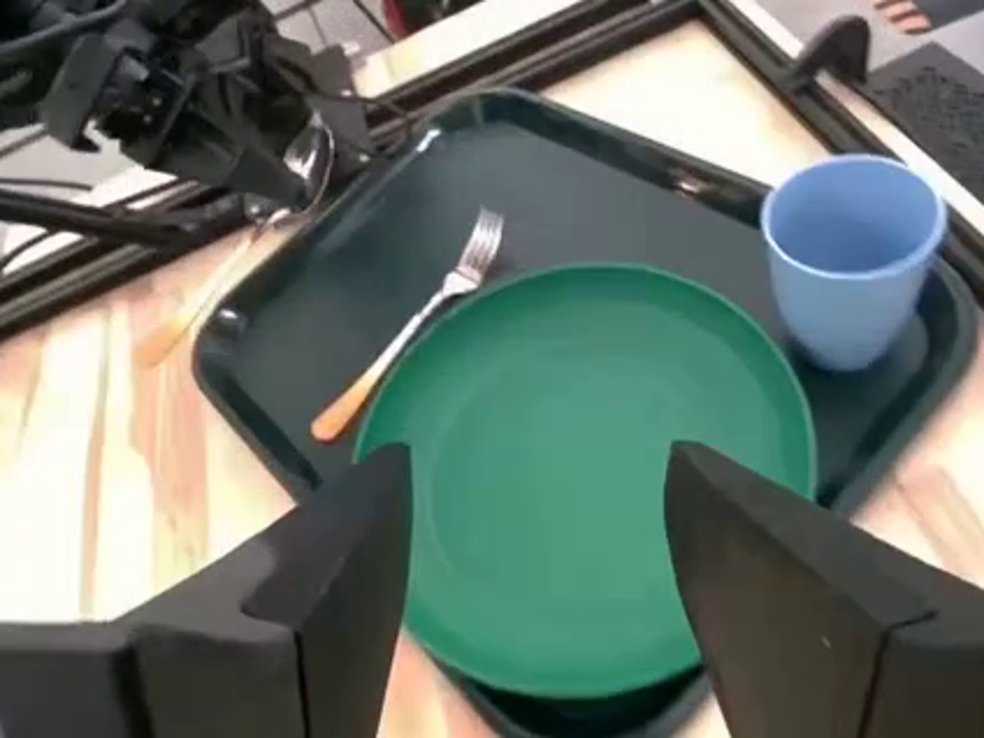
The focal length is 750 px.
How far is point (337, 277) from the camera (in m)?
0.60
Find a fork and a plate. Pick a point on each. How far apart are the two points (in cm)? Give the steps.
Fork: at (456, 277), depth ~ 55.3 cm
Plate: at (595, 363), depth ~ 47.0 cm
Gap in the image plane ~ 10.8 cm
Depth gap = 55.3 - 47.0 = 8.3 cm
Total distance = sqrt(gap in the image plane**2 + depth gap**2) = sqrt(10.8**2 + 8.3**2) = 13.6 cm
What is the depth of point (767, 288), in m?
0.47
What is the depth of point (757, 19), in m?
0.60
